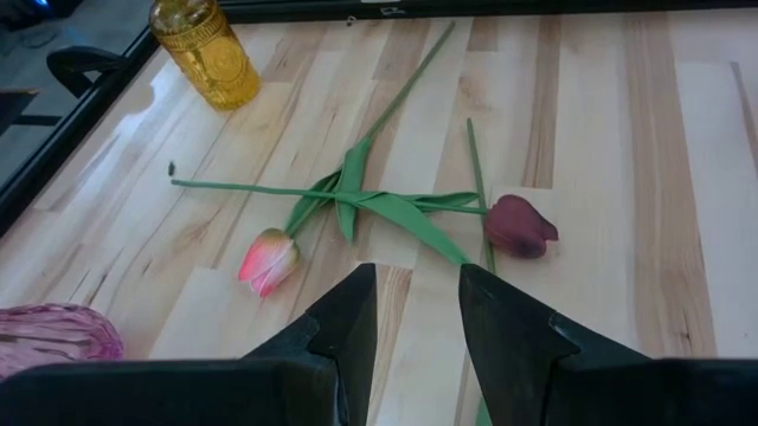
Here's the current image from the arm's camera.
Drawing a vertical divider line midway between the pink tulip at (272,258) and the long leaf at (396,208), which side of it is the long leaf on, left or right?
right

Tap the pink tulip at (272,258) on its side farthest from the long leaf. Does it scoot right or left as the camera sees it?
right

